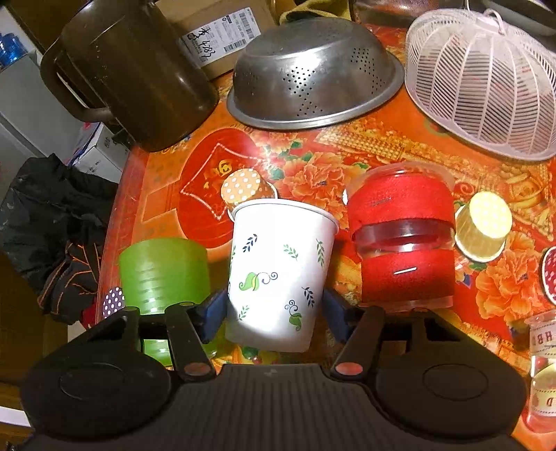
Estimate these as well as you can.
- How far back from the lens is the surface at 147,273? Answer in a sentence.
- The estimated depth of the surface at 147,273 from the camera is 15.2 centimeters.
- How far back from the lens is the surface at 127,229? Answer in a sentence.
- The estimated depth of the surface at 127,229 from the camera is 29.3 centimeters.
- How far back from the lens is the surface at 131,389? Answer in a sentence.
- The estimated depth of the surface at 131,389 from the camera is 4.3 centimeters.
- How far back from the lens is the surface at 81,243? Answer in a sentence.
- The estimated depth of the surface at 81,243 from the camera is 69.4 centimeters.
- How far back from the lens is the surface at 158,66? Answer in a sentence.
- The estimated depth of the surface at 158,66 from the camera is 26.3 centimeters.
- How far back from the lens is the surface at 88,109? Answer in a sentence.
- The estimated depth of the surface at 88,109 from the camera is 28.3 centimeters.
